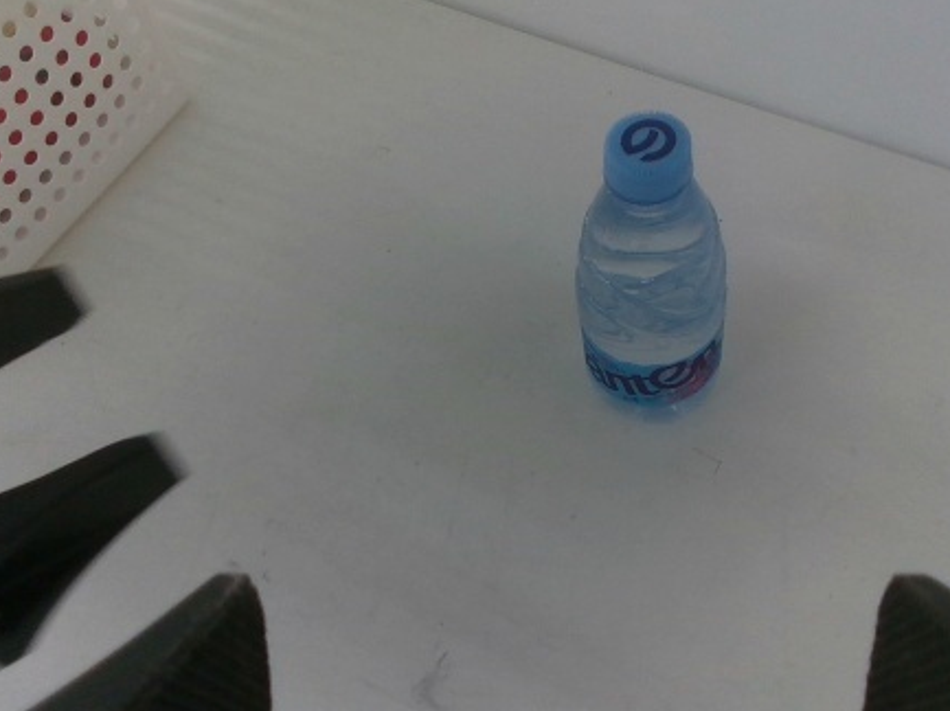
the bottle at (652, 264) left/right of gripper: Right
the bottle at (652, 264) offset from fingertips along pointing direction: 0.287 m
